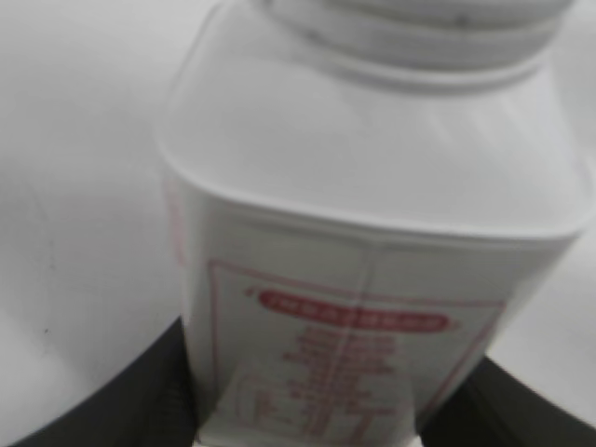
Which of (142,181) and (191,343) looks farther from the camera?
(142,181)

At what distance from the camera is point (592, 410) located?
0.428 feet

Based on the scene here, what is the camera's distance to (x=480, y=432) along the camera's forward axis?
0.247 feet

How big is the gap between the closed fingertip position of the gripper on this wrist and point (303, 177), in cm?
6.9

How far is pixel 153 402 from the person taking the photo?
7.9 centimetres

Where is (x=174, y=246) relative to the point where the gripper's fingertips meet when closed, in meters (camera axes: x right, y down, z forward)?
(-0.042, -0.023, 0.028)

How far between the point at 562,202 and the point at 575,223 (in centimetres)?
1.1

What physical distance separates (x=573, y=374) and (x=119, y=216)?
14.9cm

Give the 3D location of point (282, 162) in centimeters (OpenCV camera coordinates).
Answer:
(-0.6, -1.7, 17.4)

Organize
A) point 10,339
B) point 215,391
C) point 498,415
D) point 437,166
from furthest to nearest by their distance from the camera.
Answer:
point 437,166 > point 10,339 > point 215,391 > point 498,415

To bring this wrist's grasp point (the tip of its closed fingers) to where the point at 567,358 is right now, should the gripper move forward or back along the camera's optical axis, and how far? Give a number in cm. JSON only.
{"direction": "forward", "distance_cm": 2.1}

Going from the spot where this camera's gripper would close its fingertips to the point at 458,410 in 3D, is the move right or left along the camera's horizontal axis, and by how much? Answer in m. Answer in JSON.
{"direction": "right", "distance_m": 0.027}

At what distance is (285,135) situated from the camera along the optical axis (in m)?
0.182

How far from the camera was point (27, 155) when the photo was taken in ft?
0.540

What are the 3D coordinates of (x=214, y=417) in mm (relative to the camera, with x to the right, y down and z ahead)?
(-18, 46, 101)

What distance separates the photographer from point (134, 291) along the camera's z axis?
0.440 ft

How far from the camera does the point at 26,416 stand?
0.107 m

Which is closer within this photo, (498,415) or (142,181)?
(498,415)

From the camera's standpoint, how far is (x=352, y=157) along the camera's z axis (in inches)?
7.11

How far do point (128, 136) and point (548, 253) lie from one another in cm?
16.4

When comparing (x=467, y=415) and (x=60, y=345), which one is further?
(x=60, y=345)

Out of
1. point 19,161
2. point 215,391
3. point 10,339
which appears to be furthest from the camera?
point 19,161

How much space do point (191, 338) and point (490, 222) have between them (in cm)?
12.0

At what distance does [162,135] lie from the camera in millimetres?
182

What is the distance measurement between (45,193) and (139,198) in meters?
0.030

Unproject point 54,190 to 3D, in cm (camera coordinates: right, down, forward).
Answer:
(-8.2, -0.6, 15.5)

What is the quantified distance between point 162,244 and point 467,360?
0.097 m
